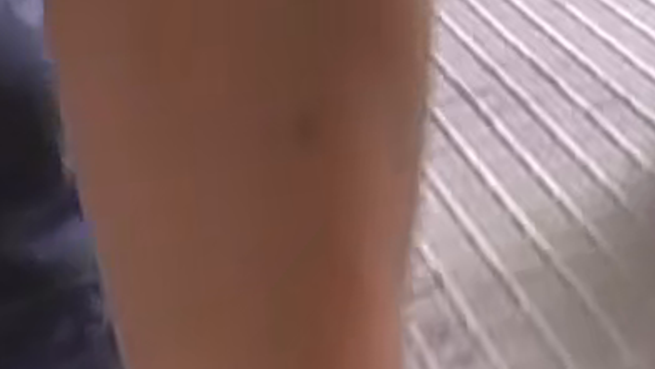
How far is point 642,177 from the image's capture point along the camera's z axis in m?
0.65

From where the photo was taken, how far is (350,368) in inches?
10.71

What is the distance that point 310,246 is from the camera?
26.9 centimetres

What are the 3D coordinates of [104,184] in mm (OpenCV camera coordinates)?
(-51, 0, 288)

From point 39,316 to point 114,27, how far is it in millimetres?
370

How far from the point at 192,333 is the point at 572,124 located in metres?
0.47

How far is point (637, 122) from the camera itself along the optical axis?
70.1cm

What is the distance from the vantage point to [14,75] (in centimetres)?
53.0

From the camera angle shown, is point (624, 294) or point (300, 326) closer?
point (300, 326)

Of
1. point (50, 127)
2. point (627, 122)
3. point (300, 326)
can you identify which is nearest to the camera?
point (300, 326)

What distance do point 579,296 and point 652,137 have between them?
0.489 feet

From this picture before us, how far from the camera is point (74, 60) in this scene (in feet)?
0.95

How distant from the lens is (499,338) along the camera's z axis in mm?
552

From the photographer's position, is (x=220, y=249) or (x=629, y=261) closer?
(x=220, y=249)

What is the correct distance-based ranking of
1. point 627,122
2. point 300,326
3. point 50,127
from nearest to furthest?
point 300,326, point 50,127, point 627,122

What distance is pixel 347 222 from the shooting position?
0.27 metres

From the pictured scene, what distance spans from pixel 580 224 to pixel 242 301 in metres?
0.39

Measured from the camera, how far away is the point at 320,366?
27.0 cm

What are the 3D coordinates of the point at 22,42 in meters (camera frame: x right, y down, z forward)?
(-0.129, -0.061, 0.532)

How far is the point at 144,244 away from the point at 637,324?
0.32m

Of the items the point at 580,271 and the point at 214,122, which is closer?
the point at 214,122

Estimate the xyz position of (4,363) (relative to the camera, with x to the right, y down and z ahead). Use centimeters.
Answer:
(-15.9, 8.8, 62.9)

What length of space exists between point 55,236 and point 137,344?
327mm
